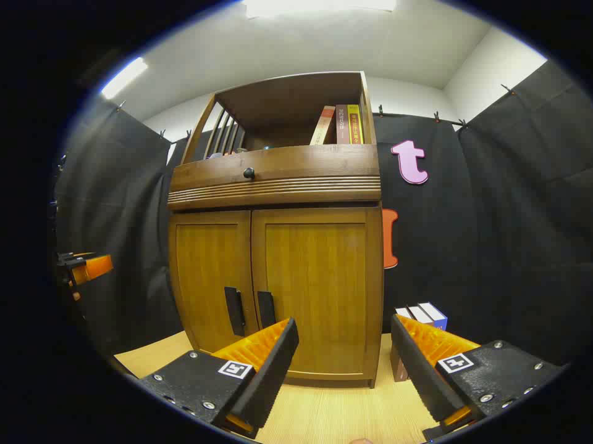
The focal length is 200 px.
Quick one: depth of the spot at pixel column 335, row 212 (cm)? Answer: Around 40.9 cm.
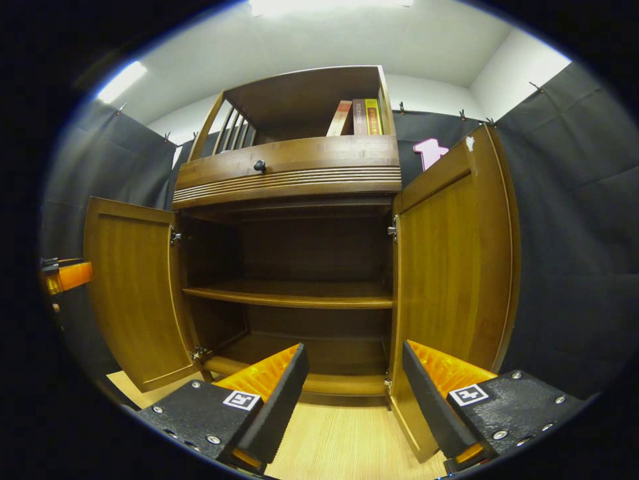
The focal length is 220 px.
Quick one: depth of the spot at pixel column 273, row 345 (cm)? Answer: Around 69.2 cm.
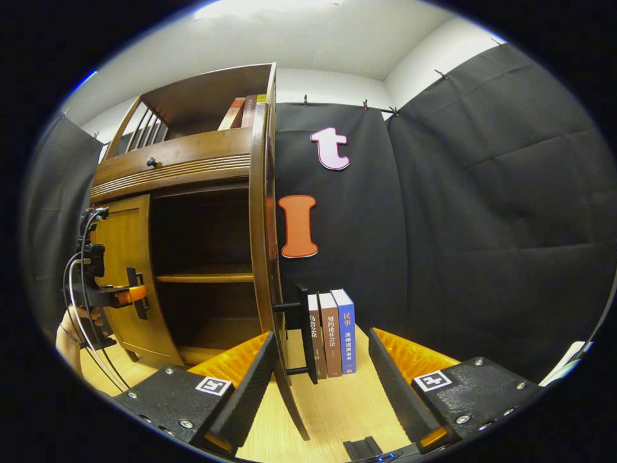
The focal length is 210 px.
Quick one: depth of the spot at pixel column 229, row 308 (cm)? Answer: Around 75.0 cm.
